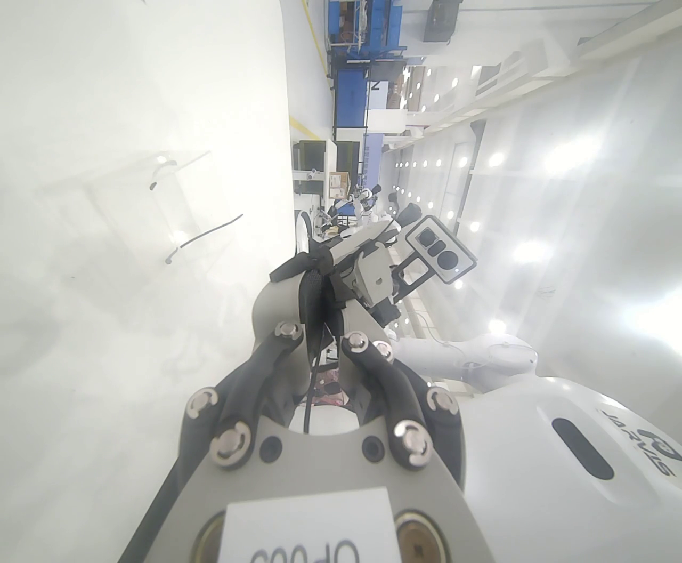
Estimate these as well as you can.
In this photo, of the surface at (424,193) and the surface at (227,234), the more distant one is the surface at (424,193).
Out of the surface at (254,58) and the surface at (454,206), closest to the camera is the surface at (254,58).
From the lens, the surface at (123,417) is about 19.9 cm away.
